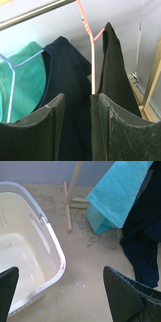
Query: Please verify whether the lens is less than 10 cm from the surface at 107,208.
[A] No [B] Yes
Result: A
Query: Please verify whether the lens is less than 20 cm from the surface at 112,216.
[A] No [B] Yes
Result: A
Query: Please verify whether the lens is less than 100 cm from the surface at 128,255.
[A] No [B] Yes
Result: B
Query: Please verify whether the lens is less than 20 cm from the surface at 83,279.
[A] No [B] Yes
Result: A
